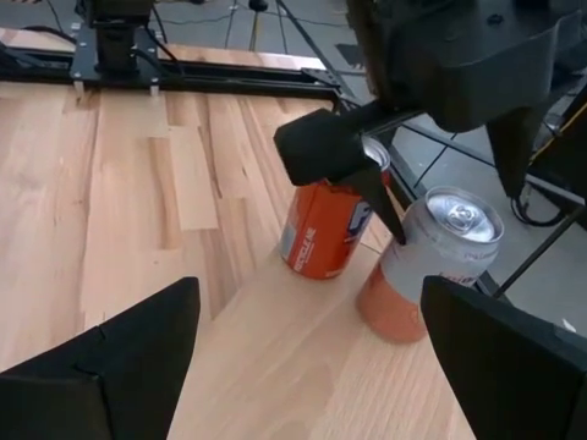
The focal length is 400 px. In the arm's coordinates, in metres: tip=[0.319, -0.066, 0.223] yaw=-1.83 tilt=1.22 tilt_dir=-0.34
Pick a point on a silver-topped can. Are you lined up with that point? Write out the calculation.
Silver-topped can: pixel (410, 259)
Spot straight below the gripper: below the image
Gap right in the image ≈ 0.103 m
Gap up in the image ≈ 0.123 m
Image right, in the arm's axes = (cos(yaw), sin(yaw)) = (cos(-1.83), sin(-1.83)) = (-0.256, -0.967)
Image up, in the arm's axes = (-sin(yaw), cos(yaw)) = (0.967, -0.256)
Move = gap right × image right + gap up × image up = 0.103 × (-0.256, -0.967) + 0.123 × (0.967, -0.256) = (0.093, -0.131) m
Goal = tip + move = (0.319, -0.066) + (0.093, -0.131) = (0.412, -0.197) m
Distance to move = √(0.093² + (-0.131)²) = 0.161 m
Lined up (within 0.02 m)? 0.161 ≥ 0.02, so no
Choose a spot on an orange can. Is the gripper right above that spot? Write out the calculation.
Orange can: pixel (321, 230)
Spot straight below the gripper: below the image
Gap right in the image ≈ 0.047 m
Gap up in the image ≈ 0.162 m
Image right, in the arm's axes = (cos(yaw), sin(yaw)) = (cos(-1.83), sin(-1.83)) = (-0.256, -0.967)
Image up, in the arm's axes = (-sin(yaw), cos(yaw)) = (0.967, -0.256)
Move = gap right × image right + gap up × image up = 0.047 × (-0.256, -0.967) + 0.162 × (0.967, -0.256) = (0.145, -0.087) m
Goal = tip + move = (0.319, -0.066) + (0.145, -0.087) = (0.464, -0.153) m
Distance to move = √(0.145² + (-0.087)²) = 0.169 m
Lined up (within 0.02 m)? 0.169 ≥ 0.02, so no
